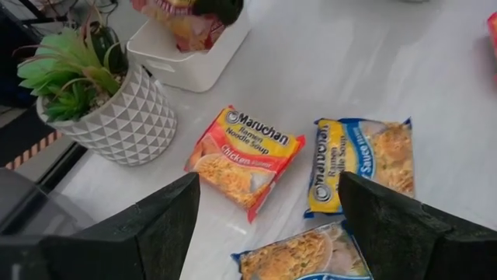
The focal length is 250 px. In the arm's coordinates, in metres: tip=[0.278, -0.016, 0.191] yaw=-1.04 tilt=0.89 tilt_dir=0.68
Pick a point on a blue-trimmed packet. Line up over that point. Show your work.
Blue-trimmed packet: pixel (303, 257)
Going straight down, the gripper lands at: (291, 245)
Offset right in the image ≈ 0.010 m
Offset up in the image ≈ -0.012 m
Image right, in the arm's axes = (cos(yaw), sin(yaw)) = (cos(-1.04), sin(-1.04)) = (0.506, -0.862)
Image up, in the arm's axes = (-sin(yaw), cos(yaw)) = (0.862, 0.506)
Move = offset right × image right + offset up × image up = 0.010 × (0.506, -0.862) + (-0.012) × (0.862, 0.506) = (-0.005, -0.015) m
New position = tip + move = (0.278, -0.016) + (-0.005, -0.015) = (0.273, -0.031) m
Distance to move = √((-0.005)² + (-0.015)²) = 0.016 m
Already lined up (within 0.02 m)? 0.016 < 0.02, so yes
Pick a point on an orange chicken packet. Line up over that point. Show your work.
Orange chicken packet: pixel (245, 159)
Going straight down, the gripper lands at: (291, 245)
Offset right in the image ≈ -0.050 m
Offset up in the image ≈ 0.102 m
Image right, in the arm's axes = (cos(yaw), sin(yaw)) = (cos(-1.04), sin(-1.04)) = (0.506, -0.862)
Image up, in the arm's axes = (-sin(yaw), cos(yaw)) = (0.862, 0.506)
Move = offset right × image right + offset up × image up = -0.050 × (0.506, -0.862) + 0.102 × (0.862, 0.506) = (0.063, 0.095) m
New position = tip + move = (0.278, -0.016) + (0.063, 0.095) = (0.341, 0.079) m
Distance to move = √(0.063² + 0.095²) = 0.114 m
Already lined up (within 0.02 m)? 0.114 ≥ 0.02, so no
